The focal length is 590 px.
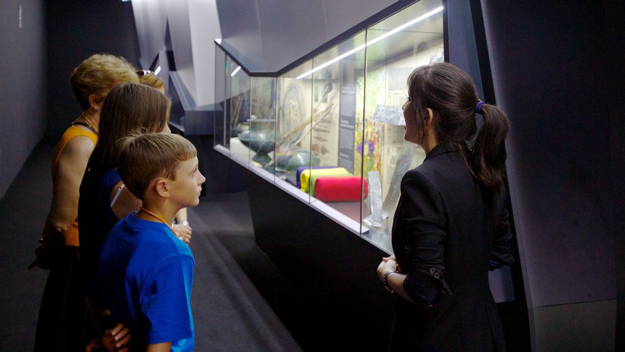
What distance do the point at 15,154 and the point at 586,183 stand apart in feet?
30.4

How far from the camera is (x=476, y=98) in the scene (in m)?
1.53

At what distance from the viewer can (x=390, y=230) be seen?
2.73 metres

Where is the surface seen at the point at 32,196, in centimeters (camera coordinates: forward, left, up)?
(809, 386, -28)

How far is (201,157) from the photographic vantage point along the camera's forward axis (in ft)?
29.8

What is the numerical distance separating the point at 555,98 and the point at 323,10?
4.02m

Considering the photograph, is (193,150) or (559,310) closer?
(193,150)

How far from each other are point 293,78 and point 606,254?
2725 millimetres

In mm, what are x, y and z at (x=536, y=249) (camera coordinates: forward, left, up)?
(2031, -777, -255)

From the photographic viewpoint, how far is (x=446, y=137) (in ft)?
5.01

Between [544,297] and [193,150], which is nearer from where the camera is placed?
[193,150]

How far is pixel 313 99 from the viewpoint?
12.9ft

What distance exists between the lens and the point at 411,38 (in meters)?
2.46

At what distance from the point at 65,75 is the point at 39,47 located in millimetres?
3599

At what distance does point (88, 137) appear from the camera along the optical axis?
6.59 ft

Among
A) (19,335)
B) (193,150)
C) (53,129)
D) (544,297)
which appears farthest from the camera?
(53,129)

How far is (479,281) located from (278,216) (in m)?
3.19

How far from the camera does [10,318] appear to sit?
3689 mm

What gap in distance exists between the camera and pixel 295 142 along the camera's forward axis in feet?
14.1

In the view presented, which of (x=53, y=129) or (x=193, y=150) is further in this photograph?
(x=53, y=129)

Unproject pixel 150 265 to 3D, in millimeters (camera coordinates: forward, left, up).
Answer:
(1284, 355, -196)

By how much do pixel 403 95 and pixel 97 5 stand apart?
19.0m

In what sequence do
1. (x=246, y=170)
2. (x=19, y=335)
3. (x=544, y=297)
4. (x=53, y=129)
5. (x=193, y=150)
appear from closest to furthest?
(x=193, y=150), (x=544, y=297), (x=19, y=335), (x=246, y=170), (x=53, y=129)
